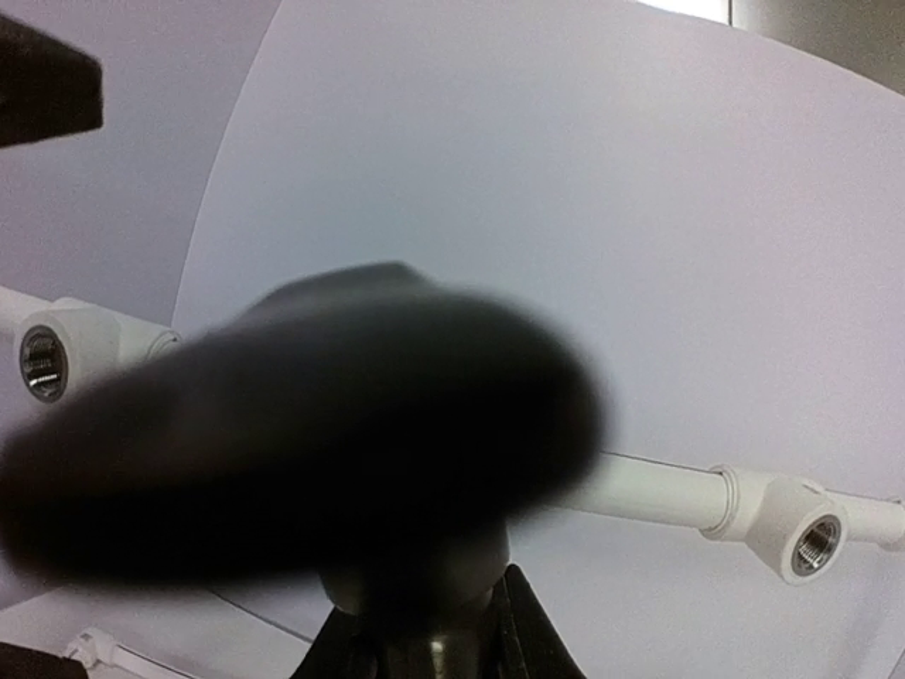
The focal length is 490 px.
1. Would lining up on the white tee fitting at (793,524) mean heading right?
Yep
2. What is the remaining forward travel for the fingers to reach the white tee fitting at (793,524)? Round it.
About 4 centimetres
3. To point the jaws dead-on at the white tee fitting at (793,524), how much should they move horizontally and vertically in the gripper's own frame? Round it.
Right: 14 centimetres; down: 4 centimetres
